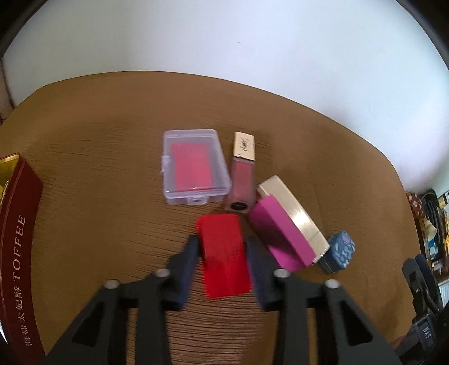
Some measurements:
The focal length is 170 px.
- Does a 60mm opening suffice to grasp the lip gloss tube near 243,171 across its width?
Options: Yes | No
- Yes
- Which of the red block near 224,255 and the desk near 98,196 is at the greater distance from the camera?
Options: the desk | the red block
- the desk
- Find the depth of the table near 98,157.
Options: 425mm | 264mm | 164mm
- 164mm
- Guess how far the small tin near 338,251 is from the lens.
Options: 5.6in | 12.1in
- 5.6in
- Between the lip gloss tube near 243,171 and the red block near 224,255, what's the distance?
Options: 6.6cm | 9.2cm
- 9.2cm
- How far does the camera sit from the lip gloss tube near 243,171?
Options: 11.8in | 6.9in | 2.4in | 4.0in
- 6.9in
